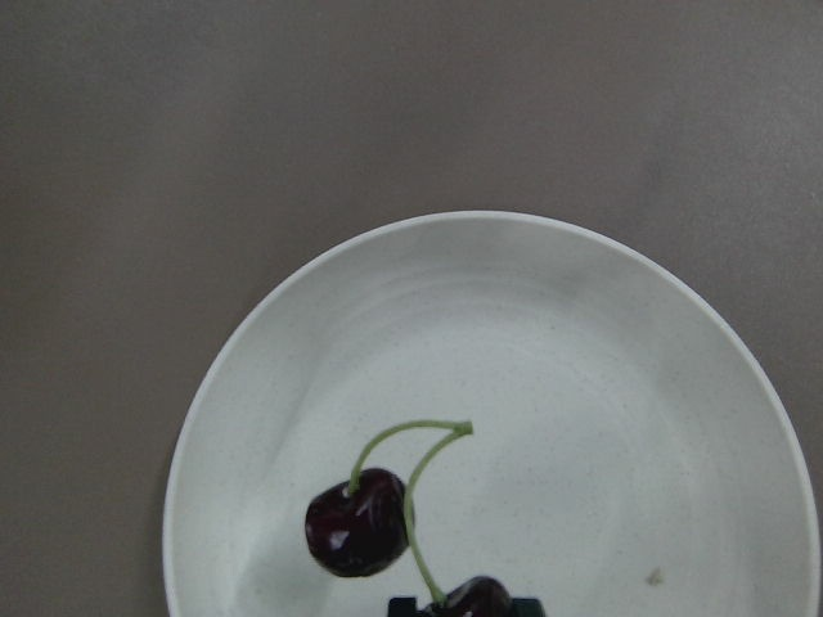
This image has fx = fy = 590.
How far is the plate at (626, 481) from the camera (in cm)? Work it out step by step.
Physical span ≈ 19.0 cm
Edges: (188, 414), (786, 414)
Apparent span = 786 - 188 = 598 px
Depth = focal length * physical span / apparent span = 590 * 19.0 / 598 = 18.7 cm
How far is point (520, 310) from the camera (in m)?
0.216
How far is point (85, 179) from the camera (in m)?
0.251
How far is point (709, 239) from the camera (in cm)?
22.5
